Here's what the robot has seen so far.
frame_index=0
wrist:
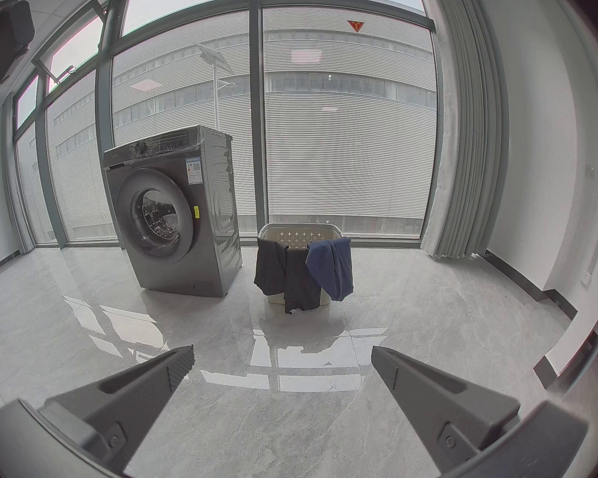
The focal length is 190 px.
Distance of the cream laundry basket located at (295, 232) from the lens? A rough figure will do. ~103 cm
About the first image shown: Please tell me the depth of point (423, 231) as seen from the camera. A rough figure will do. ~167 cm
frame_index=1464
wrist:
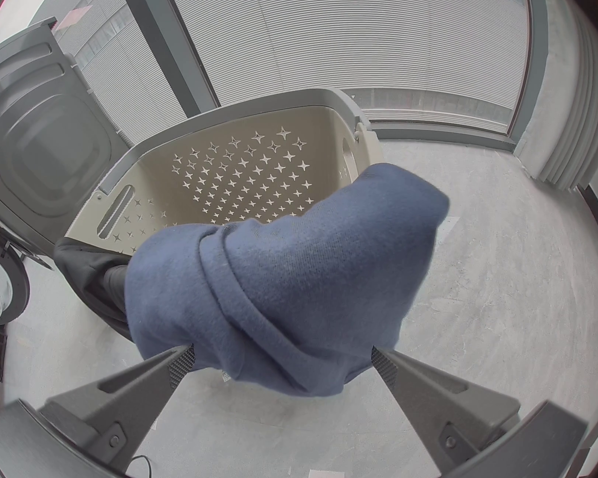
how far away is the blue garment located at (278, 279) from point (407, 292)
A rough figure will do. ~7 cm
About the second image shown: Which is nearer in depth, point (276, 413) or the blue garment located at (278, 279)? The blue garment located at (278, 279)
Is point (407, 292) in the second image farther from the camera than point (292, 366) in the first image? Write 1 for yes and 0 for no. 0
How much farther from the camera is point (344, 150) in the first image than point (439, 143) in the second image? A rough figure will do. 72 cm
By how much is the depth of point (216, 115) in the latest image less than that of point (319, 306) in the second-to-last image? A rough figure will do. 68 cm
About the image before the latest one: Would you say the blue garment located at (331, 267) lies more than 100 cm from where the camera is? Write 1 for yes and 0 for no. 0
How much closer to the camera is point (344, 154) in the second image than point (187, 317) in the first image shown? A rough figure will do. 57 cm
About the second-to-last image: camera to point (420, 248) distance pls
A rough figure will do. ~165 cm
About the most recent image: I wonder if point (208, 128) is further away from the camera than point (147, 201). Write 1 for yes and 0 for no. 0
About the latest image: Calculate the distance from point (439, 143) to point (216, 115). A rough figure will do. ~90 cm
